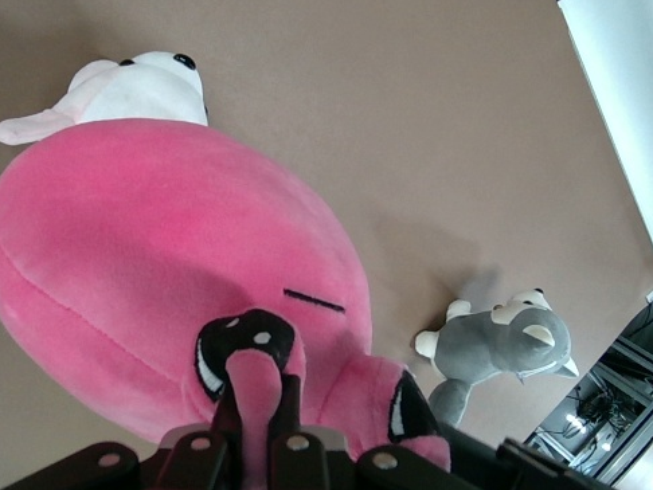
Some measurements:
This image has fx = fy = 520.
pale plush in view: yes
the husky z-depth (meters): 0.732
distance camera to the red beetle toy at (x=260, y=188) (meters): no red beetle toy in this image
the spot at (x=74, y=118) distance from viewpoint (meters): 0.324
